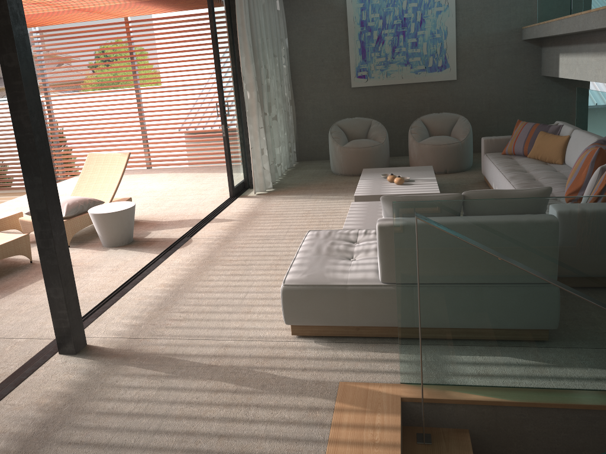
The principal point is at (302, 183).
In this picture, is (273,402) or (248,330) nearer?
(273,402)

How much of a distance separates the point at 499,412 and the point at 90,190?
17.2 feet

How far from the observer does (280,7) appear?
8644 mm

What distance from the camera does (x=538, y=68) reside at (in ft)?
27.3

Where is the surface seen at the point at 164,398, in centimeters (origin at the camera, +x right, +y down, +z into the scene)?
(-73, 114, 276)

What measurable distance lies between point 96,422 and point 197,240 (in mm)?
2814

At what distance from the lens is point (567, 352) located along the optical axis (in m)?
2.52

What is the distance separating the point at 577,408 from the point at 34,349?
3215 millimetres

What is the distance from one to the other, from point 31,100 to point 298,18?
644 centimetres

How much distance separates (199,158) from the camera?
9.81 meters

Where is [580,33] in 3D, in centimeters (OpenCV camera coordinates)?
(342, -185, 646)

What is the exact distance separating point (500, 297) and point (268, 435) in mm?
1275

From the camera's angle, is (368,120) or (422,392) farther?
(368,120)

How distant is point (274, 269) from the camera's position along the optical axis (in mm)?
4418

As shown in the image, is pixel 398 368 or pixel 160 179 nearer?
pixel 398 368

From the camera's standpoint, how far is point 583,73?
639cm

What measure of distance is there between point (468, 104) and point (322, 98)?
2440 mm

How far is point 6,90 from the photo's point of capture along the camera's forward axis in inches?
116

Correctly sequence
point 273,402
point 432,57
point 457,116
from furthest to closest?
1. point 432,57
2. point 457,116
3. point 273,402

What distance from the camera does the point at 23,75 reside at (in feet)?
9.60

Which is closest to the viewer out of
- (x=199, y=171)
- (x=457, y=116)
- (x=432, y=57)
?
(x=457, y=116)

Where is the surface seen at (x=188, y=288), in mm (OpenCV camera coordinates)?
(-913, 839, 4172)

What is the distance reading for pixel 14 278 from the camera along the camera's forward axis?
476 cm
